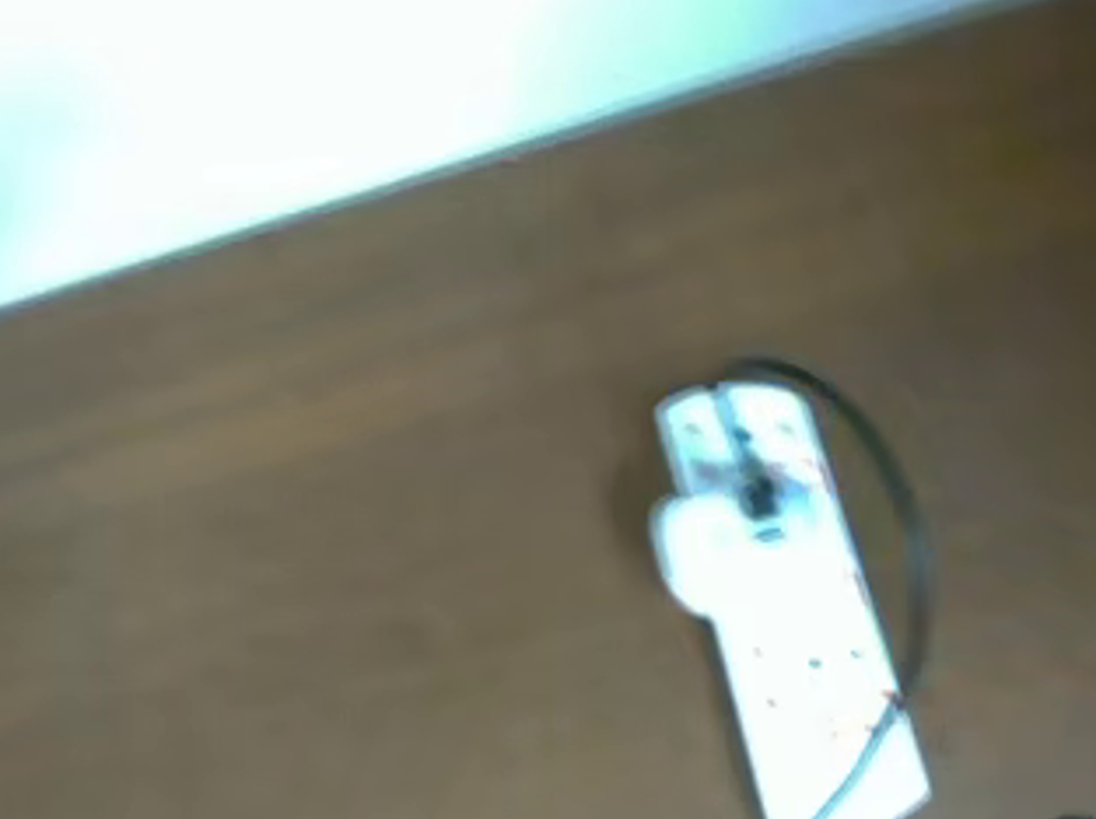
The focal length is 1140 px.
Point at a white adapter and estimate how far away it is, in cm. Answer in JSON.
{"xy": [754, 533], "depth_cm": 48.3}
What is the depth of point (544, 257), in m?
0.625
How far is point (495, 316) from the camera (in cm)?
61.7
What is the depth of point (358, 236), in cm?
65.6
